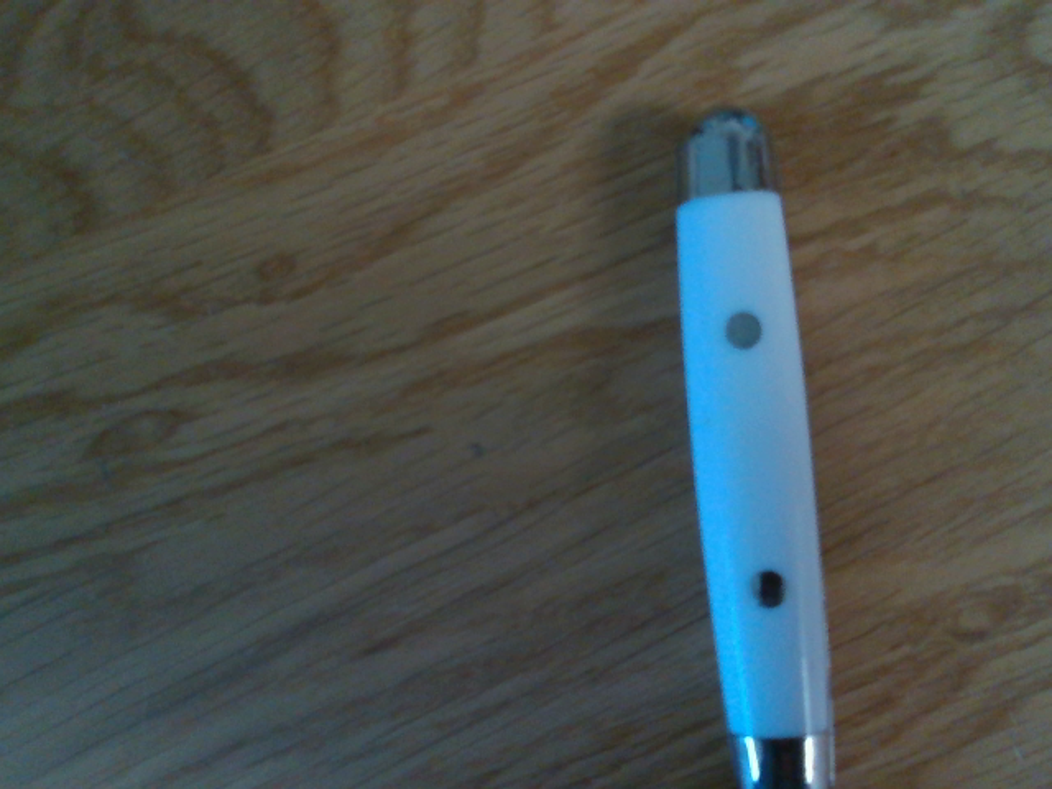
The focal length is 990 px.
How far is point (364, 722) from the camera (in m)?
0.152
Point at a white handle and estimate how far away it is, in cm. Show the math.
Position in the image: (750, 477)
Edges: (692, 456), (810, 445)
Span in pixels = √((810 - 692)² + (456 - 445)²) = 119 px
Real span ≈ 1.6 cm
Distance = focal length × real span / span in pixels = 990 × 1.6 / 119 = 13.3 cm
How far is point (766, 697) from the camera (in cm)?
13.5
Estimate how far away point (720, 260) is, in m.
0.139
